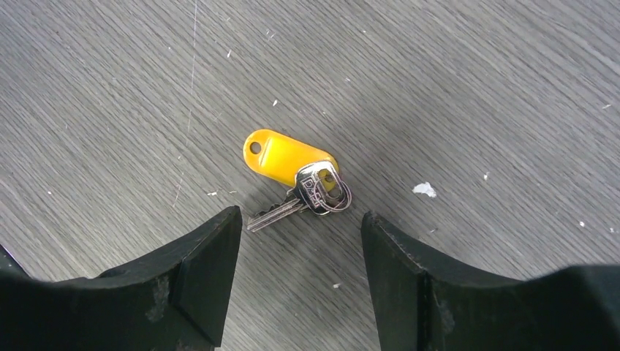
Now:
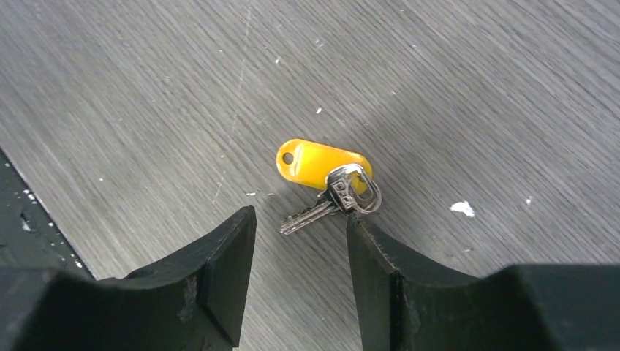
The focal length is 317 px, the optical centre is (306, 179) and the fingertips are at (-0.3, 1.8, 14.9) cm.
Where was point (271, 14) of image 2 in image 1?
[219, 8]
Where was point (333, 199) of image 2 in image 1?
[302, 197]
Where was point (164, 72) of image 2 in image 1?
[111, 74]
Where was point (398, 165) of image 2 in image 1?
[359, 152]
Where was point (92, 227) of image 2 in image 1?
[43, 245]
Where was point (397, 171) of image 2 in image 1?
[358, 158]
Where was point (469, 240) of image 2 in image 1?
[433, 221]
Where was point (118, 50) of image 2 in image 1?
[57, 52]
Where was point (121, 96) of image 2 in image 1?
[64, 101]
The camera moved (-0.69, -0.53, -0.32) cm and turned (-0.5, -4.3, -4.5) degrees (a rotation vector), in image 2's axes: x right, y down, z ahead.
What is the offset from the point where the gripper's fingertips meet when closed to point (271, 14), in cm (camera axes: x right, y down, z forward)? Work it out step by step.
Same point in image 1: (219, 8)
Lens distortion: small
Corrected for the turn = (219, 8) rotated by (0.5, 4.3, 4.5) degrees = (257, 2)
Disparity in x = 257 - 271 = -14 px
Pixels from centre = 257 - 306 = -49 px
Depth = (focal length · move right - pixels from centre · move ahead) / disparity = (317 · (-0.69) - (-49) · (-0.32)) / (-14) = (-218.73 - 15.68) / (-14) = -234.41 / (-14) = 16.7 cm
Right of the camera = (x - centre x) · depth / focal length = (271 - 306) · 16.7 / 317 = -1.8 cm
Down from the camera = (y - centre y) · depth / focal length = (14 - 179) · 16.7 / 317 = -8.7 cm
Offset = (right, down, depth) - fingertips = (-1.8, -8.7, 16.7) - (-0.3, 1.8, 14.9) = (-1.5, -10.5, 1.8) cm
Is that point where the fingertips would close? no
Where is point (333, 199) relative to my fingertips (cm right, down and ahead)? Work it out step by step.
Same point in image 1: (302, 197)
Lens distortion: small
Corrected for the turn = (302, 197) rotated by (0.5, 4.3, 4.5) degrees = (324, 195)
Disparity in x = 324 - 333 = -9 px, too small to triangulate
Depth ≈ 15.4 cm
Right of the camera = (x - centre x) · depth / focal length = (333 - 306) · 15.4 / 317 = 1.3 cm
Down from the camera = (y - centre y) · depth / focal length = (199 - 179) · 15.4 / 317 = 1.0 cm
Offset = (right, down, depth) - fingertips = (1.3, 1.0, 15.4) - (-0.3, 1.8, 14.9) = (1.6, -0.8, 0.5) cm
Is that point where the fingertips would close? maybe
